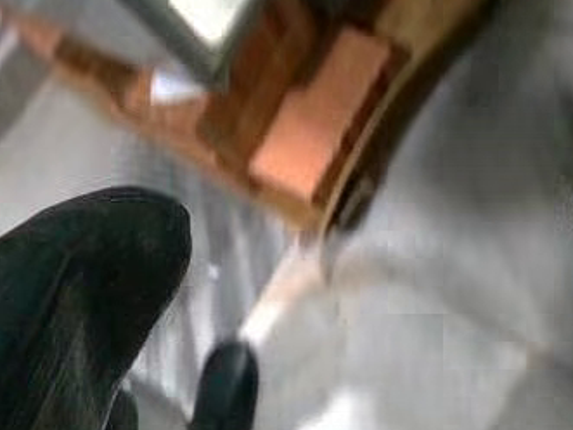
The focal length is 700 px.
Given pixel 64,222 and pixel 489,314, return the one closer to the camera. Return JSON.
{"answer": "pixel 64,222"}

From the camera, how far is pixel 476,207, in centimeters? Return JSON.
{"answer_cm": 72.4}

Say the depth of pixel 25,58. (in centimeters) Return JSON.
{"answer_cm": 93.3}

